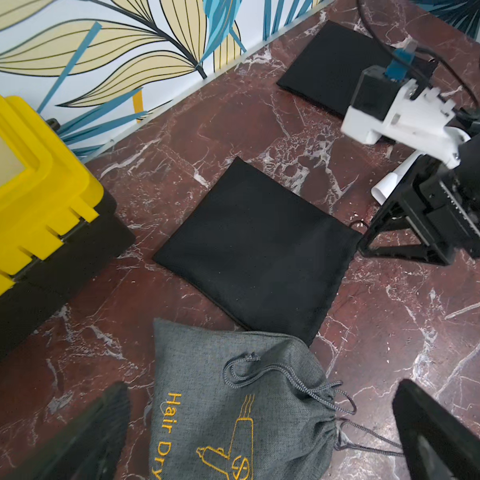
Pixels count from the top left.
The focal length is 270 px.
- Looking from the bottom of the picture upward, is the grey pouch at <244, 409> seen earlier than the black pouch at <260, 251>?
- yes
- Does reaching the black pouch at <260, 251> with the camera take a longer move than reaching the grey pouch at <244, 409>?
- yes
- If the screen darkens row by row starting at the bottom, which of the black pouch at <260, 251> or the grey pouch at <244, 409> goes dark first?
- the grey pouch
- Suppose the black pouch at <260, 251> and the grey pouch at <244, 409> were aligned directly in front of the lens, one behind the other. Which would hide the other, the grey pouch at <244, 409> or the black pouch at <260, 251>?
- the grey pouch
